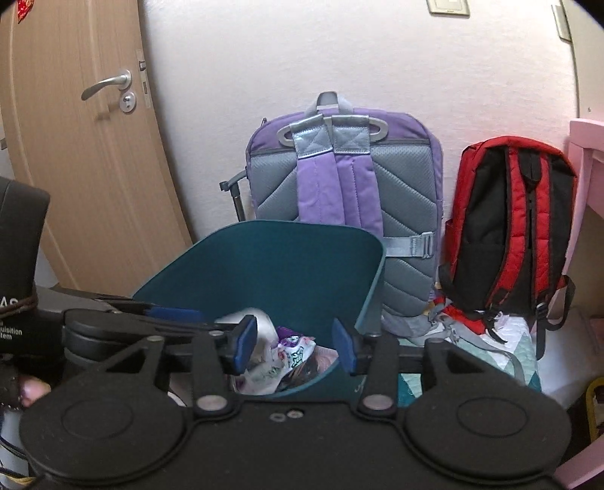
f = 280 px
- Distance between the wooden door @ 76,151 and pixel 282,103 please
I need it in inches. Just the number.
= 24.9
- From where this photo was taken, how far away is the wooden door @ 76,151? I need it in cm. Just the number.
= 59.9
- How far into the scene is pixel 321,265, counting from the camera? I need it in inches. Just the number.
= 13.9
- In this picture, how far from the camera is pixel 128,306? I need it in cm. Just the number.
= 18.1
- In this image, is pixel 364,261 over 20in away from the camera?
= no
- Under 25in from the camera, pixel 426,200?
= yes
